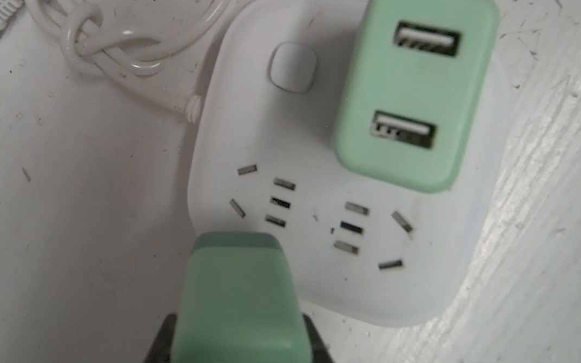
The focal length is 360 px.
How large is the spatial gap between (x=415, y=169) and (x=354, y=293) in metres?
0.063

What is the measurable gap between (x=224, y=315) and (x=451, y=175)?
0.173 ft

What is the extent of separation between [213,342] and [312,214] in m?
0.065

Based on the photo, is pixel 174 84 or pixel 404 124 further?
pixel 174 84

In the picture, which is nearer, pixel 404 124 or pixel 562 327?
pixel 404 124

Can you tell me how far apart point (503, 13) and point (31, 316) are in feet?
0.841

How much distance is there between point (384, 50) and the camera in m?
0.078

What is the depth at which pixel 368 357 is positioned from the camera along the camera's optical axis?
6.54 inches

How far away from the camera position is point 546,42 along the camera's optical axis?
14.3 centimetres

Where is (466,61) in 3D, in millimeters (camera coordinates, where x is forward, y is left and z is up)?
(77, -35, 23)

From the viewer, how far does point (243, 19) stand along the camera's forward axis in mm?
127

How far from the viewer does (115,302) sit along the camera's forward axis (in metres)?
0.180

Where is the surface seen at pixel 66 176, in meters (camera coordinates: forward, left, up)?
(0.176, 0.117, 0.002)

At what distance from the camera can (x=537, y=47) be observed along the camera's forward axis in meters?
0.143

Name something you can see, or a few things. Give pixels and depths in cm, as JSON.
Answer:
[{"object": "green plug", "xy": [233, 301], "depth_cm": 8.0}, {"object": "green charger", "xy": [416, 81], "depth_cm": 7.8}, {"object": "white socket block", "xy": [444, 235], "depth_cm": 12.6}]

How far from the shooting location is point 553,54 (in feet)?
0.469

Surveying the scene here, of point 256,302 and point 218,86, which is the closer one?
point 256,302

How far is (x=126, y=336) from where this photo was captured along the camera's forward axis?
18.1 cm
